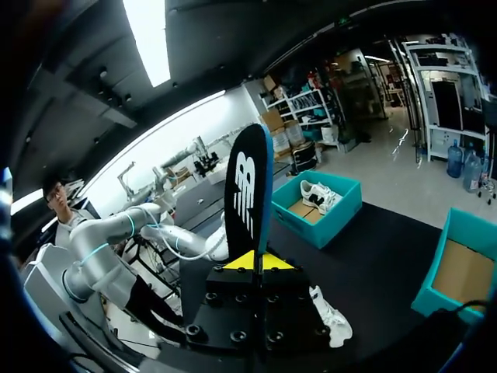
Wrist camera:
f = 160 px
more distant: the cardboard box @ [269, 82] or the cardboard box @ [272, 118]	the cardboard box @ [269, 82]
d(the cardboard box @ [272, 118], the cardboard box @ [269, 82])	95 in
